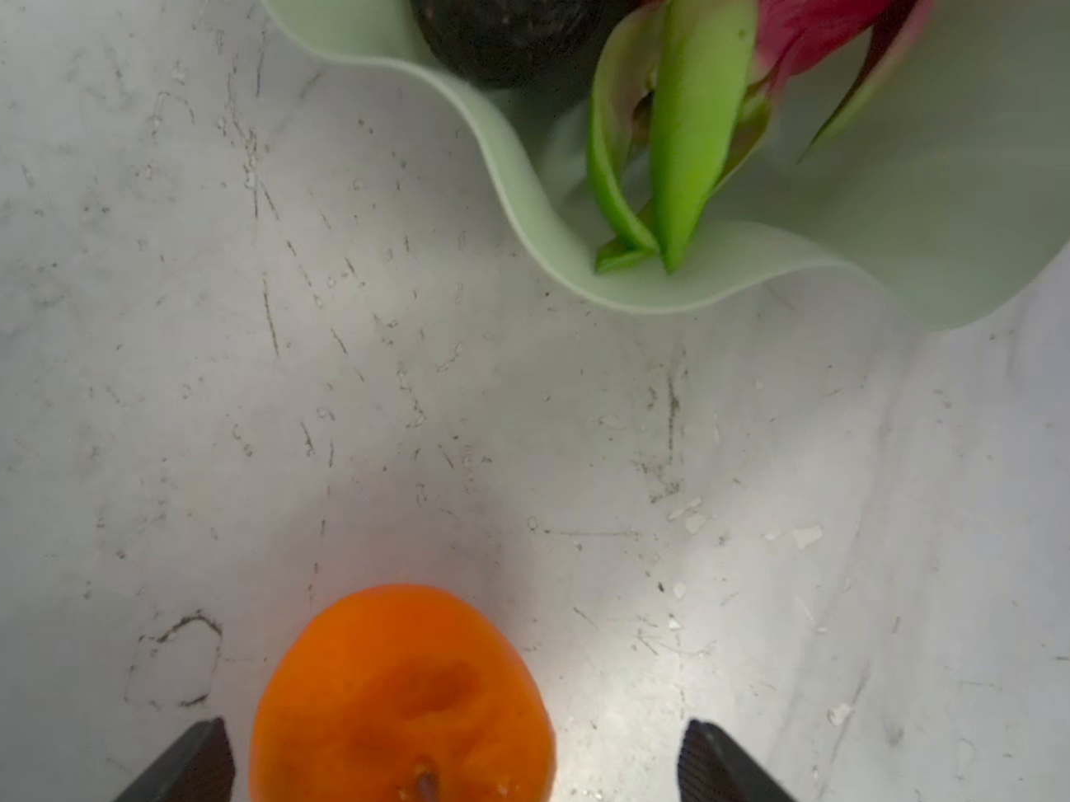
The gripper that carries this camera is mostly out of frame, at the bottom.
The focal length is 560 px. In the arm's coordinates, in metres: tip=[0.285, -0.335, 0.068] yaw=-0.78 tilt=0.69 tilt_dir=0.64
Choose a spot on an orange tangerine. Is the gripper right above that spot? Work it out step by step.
Orange tangerine: pixel (403, 768)
Spot straight below the gripper: (452, 744)
Offset right in the picture ≈ -0.009 m
Offset up in the picture ≈ -0.003 m
Picture right, in the arm's axes = (cos(yaw), sin(yaw)) = (cos(-0.78), sin(-0.78)) = (0.711, -0.703)
Picture up, in the arm's axes = (-sin(yaw), cos(yaw)) = (0.703, 0.711)
Move = offset right · picture right + offset up · picture up = -0.009 · (0.711, -0.703) + (-0.003) · (0.703, 0.711) = (-0.009, 0.004) m
Goal = tip + move = (0.285, -0.335) + (-0.009, 0.004) = (0.276, -0.331) m
Length of the move = √((-0.009)² + 0.004²) = 0.010 m
Lined up (within 0.02 m)? 0.010 < 0.02, so yes
